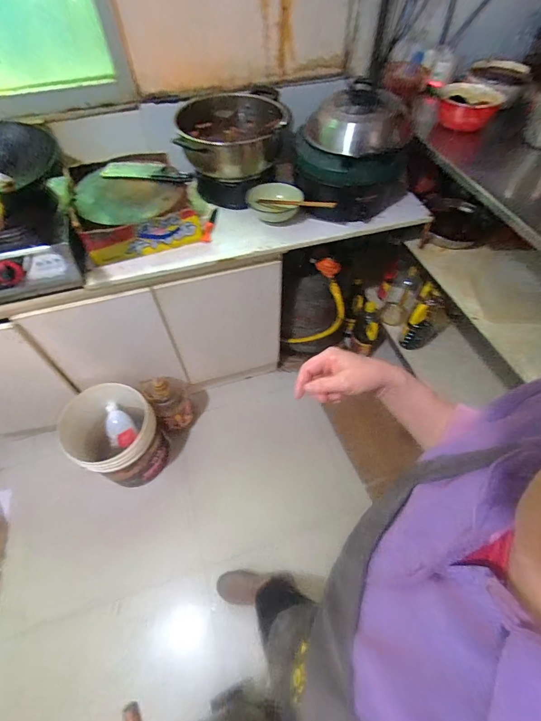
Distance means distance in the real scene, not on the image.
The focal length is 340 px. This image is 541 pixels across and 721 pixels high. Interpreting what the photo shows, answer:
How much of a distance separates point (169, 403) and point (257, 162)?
880 mm

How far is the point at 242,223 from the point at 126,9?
66.2 centimetres

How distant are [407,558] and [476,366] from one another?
1416 mm

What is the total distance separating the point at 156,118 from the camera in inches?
42.12

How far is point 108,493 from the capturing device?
1299 mm

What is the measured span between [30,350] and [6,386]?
0.23m

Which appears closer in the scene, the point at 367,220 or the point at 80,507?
the point at 367,220

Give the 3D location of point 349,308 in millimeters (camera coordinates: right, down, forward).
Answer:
(352, -231, 1537)

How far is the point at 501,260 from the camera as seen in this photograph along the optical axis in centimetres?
99.8

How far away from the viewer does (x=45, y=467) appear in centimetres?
136.8

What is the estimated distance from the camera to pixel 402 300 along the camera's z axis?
146.0cm

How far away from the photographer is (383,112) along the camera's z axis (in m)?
0.99

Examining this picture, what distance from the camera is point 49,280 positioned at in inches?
35.69

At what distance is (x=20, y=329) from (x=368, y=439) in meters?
1.23

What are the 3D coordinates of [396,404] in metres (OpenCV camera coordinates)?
(0.173, 0.061, 0.476)

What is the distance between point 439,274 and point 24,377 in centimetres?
142.2

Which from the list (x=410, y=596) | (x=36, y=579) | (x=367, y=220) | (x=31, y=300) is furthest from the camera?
(x=36, y=579)

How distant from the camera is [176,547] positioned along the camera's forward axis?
122.8 centimetres

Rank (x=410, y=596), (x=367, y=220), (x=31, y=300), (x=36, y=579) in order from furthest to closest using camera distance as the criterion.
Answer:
(x=36, y=579)
(x=367, y=220)
(x=31, y=300)
(x=410, y=596)

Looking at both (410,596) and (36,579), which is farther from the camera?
(36,579)

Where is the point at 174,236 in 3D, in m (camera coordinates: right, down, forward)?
(-0.269, -0.348, 0.968)

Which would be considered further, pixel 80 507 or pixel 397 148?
pixel 80 507

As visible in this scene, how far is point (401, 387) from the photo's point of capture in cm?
44.8
